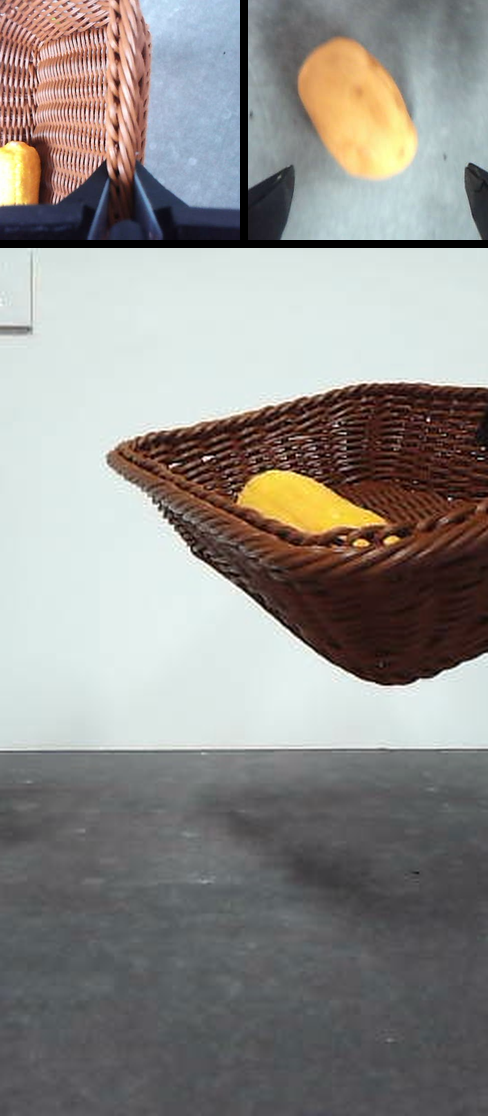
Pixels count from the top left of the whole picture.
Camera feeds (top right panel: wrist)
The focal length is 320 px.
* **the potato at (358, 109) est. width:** 5.7 cm
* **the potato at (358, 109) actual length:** 9.3 cm
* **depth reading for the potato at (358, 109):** 18.0 cm
